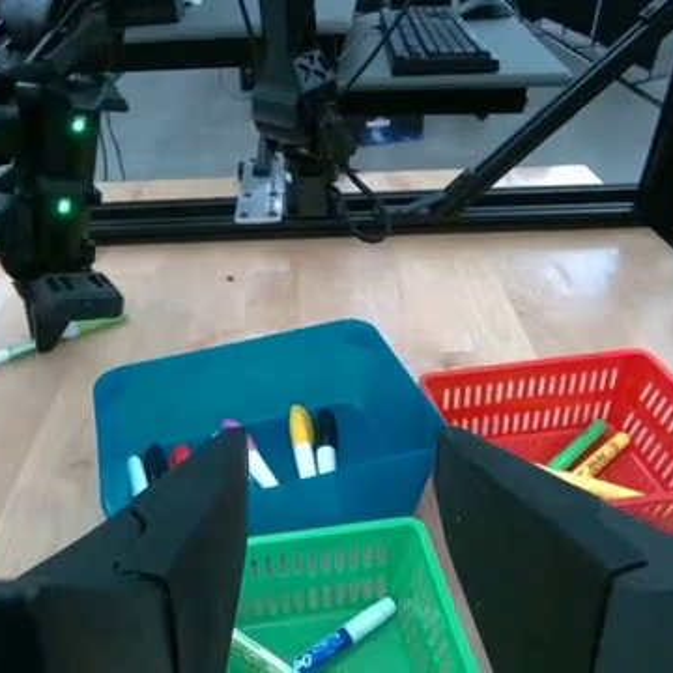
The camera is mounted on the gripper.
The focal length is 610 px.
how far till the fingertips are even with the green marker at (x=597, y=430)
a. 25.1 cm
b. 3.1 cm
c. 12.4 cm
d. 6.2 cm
a. 25.1 cm
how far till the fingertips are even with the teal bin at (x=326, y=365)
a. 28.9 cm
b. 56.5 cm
a. 28.9 cm
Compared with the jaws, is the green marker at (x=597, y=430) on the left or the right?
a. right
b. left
a. right
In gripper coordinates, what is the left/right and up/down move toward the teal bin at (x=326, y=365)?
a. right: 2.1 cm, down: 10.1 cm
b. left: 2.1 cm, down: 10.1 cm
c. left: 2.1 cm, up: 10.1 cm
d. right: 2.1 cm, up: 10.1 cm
a. right: 2.1 cm, down: 10.1 cm
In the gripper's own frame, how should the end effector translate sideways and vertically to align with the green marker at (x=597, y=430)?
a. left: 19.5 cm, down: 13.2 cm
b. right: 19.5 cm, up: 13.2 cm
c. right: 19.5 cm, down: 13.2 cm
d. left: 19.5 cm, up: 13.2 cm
c. right: 19.5 cm, down: 13.2 cm
